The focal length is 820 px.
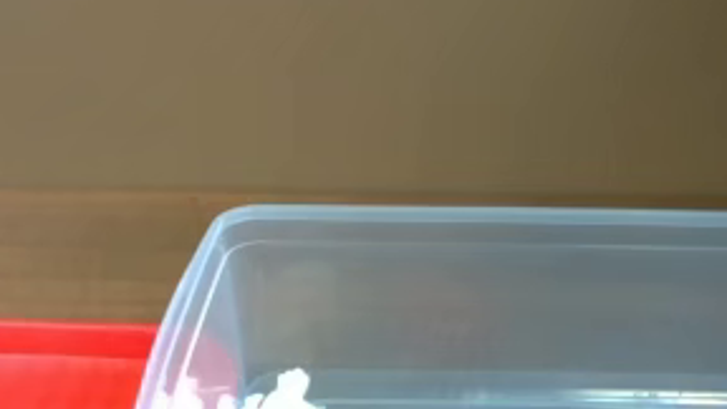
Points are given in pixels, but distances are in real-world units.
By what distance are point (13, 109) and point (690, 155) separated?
0.515 metres

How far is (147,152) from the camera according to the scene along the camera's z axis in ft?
2.059

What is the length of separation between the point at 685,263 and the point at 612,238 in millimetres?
37

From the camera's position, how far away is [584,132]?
620 millimetres

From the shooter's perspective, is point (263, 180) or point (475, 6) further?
point (263, 180)

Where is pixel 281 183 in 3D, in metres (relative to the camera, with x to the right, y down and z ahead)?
(-0.064, -0.017, 0.639)

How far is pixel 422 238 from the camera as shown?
0.368 m

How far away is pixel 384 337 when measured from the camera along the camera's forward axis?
396 mm

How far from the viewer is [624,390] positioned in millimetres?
404

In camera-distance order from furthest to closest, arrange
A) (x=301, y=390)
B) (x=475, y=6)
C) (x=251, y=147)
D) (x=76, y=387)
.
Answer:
(x=251, y=147) > (x=475, y=6) > (x=76, y=387) > (x=301, y=390)

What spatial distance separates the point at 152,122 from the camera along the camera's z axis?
0.617 m

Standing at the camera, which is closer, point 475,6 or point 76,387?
point 76,387

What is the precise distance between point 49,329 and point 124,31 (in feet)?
0.802

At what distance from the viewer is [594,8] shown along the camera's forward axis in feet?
1.902

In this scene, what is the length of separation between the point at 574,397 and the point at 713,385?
0.067m

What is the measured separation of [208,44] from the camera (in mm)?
591

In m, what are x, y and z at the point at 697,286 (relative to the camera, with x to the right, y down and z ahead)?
(0.153, 0.038, 0.378)

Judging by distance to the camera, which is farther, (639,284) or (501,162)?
(501,162)

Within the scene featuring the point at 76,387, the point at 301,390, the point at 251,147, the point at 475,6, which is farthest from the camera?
the point at 251,147

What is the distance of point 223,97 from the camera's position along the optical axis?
23.95 inches

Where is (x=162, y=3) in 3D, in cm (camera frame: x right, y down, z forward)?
(-14.2, -14.2, 57.7)

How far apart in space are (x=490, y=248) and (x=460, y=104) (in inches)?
10.23

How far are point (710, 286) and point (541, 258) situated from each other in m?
0.081
